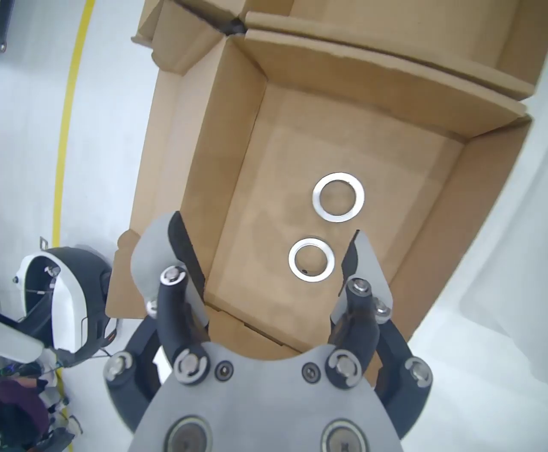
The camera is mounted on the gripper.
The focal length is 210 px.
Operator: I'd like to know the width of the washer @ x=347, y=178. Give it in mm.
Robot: roughly 49 millimeters
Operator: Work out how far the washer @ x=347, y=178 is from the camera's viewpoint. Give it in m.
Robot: roughly 0.197 meters
